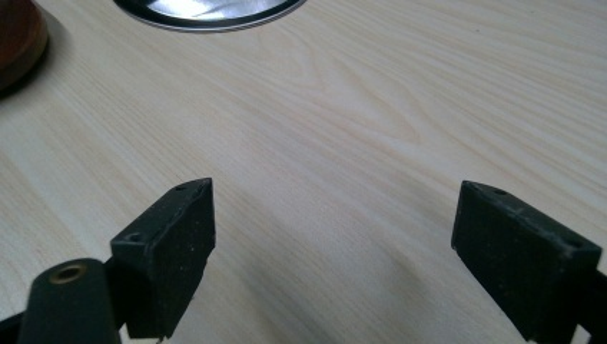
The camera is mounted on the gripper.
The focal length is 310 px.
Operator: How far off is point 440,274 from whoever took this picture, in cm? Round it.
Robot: approx. 12 cm
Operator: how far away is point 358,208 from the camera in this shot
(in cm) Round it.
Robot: approx. 13 cm
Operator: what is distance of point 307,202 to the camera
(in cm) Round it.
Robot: approx. 13 cm
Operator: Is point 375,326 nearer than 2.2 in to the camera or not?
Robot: no
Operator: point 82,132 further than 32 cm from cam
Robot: no
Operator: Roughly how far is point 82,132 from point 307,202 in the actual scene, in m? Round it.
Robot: approx. 0.11 m
